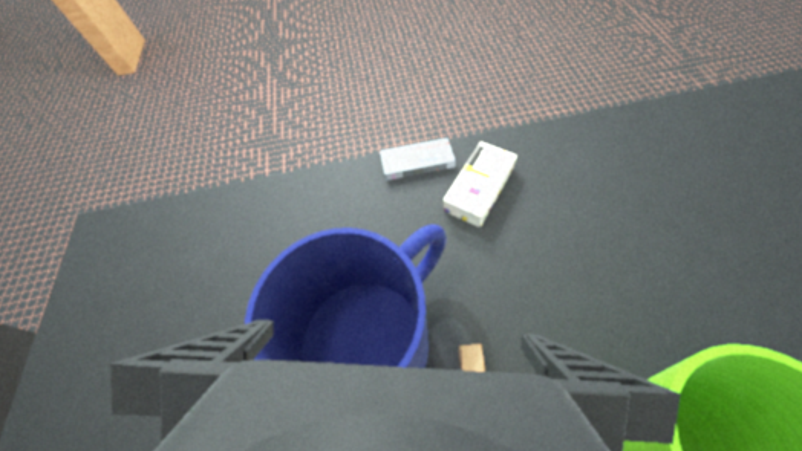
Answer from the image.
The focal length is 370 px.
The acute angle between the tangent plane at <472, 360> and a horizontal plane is 0°.
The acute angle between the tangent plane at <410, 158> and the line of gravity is 90°.
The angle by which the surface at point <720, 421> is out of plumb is 5°.
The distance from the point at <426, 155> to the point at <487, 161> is 0.05 m.
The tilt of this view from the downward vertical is 29°.
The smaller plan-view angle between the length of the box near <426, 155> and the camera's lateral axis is 10°.
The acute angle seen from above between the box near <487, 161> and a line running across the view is 59°.
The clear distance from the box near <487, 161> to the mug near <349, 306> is 0.05 m.
